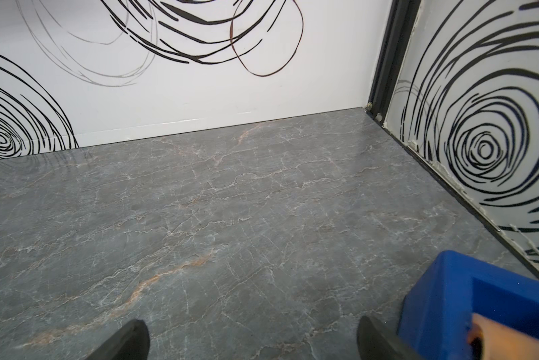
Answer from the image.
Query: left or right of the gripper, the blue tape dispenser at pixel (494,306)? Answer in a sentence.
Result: With respect to the fingers, the blue tape dispenser at pixel (494,306) is located on the right.
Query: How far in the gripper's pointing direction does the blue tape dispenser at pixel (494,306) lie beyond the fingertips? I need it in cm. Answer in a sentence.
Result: The blue tape dispenser at pixel (494,306) lies ahead of the gripper tips, along the gripper axis, by 2.4 centimetres.
